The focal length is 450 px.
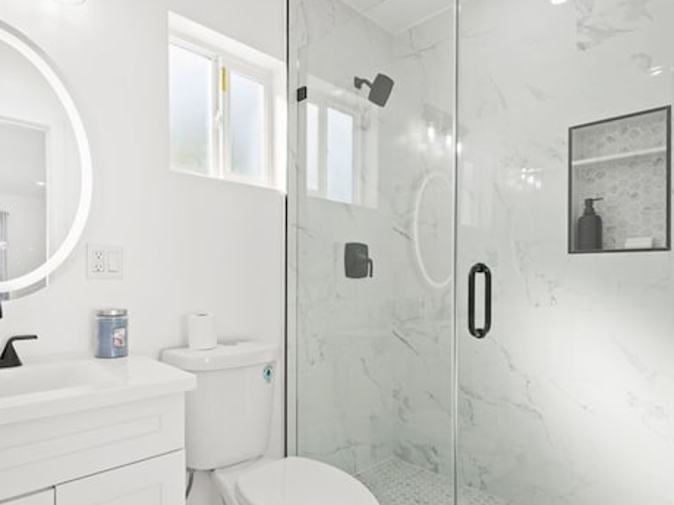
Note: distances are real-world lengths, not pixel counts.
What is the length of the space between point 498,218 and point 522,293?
26cm

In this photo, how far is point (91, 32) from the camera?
132cm

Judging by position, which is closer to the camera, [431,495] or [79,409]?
[79,409]

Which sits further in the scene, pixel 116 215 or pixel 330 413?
pixel 330 413

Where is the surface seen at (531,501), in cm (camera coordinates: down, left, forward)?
(86, -66, 160)

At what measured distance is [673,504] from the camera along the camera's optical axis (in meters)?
1.43

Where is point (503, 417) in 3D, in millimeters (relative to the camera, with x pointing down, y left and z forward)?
(571, -563, 1595)

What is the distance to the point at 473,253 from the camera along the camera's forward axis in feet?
5.16

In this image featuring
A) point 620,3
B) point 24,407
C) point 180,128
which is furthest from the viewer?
point 180,128

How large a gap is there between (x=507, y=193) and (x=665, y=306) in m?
0.54

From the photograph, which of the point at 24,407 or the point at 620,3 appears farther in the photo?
the point at 620,3

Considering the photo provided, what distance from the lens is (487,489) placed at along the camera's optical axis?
1.59 metres

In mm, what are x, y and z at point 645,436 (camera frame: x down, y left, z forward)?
(551, -906, 1424)

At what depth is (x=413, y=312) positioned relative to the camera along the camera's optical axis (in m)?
1.69

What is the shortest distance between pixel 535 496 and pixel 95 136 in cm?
188

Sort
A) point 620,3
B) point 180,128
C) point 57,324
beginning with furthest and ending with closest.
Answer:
1. point 180,128
2. point 620,3
3. point 57,324

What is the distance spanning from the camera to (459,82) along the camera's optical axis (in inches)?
63.7

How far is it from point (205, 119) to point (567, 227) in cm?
137

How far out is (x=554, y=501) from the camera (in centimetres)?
157

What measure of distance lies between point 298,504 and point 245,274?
854mm

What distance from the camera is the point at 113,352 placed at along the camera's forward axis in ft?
4.01

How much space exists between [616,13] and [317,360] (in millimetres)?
1530

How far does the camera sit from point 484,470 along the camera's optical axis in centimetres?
159
